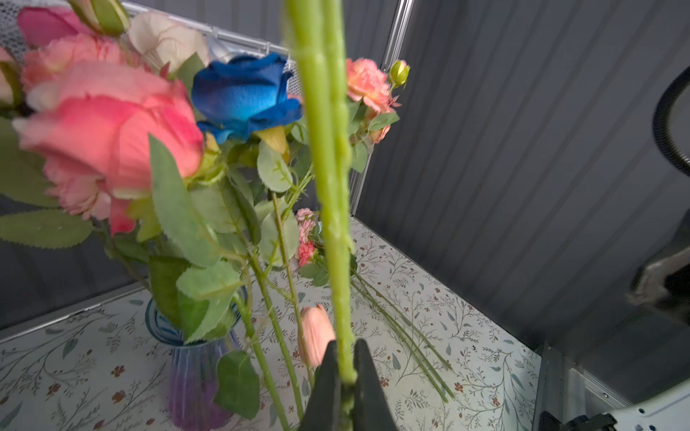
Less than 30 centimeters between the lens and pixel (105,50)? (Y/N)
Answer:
Y.
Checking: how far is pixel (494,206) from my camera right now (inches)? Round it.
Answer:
26 inches.
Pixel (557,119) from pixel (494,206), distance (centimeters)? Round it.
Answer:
23 centimeters.
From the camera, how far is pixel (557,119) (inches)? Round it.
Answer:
21 inches.
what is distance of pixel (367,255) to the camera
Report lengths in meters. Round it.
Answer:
0.78 meters.
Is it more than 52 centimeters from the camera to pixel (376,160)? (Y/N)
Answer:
Y.
